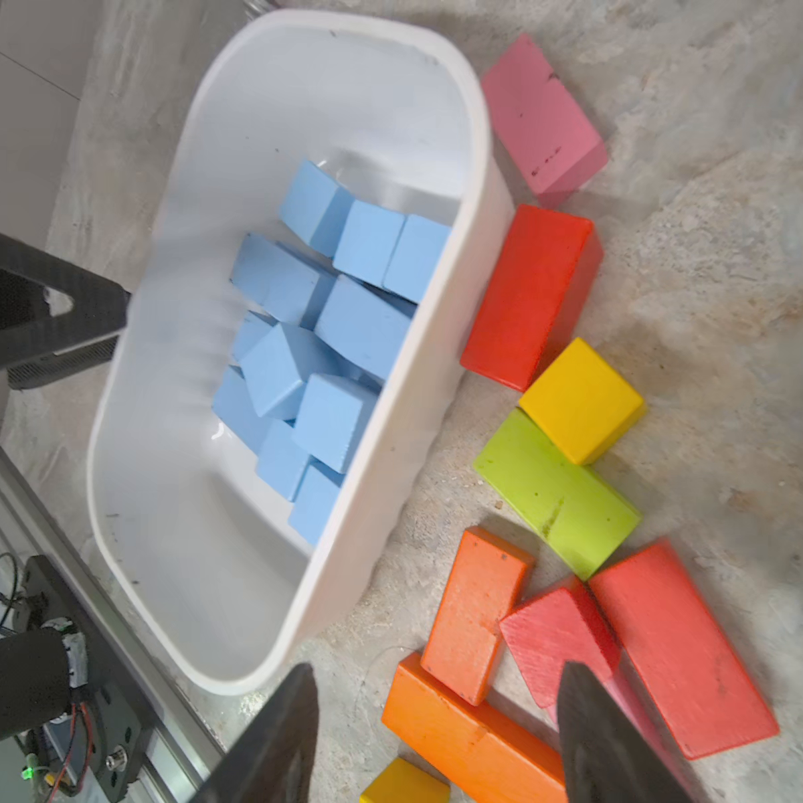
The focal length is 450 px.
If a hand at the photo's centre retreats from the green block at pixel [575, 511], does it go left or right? Left
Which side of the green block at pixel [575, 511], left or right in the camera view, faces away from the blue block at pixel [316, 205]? Right
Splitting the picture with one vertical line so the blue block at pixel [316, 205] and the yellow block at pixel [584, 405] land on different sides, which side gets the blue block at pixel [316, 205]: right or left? Left
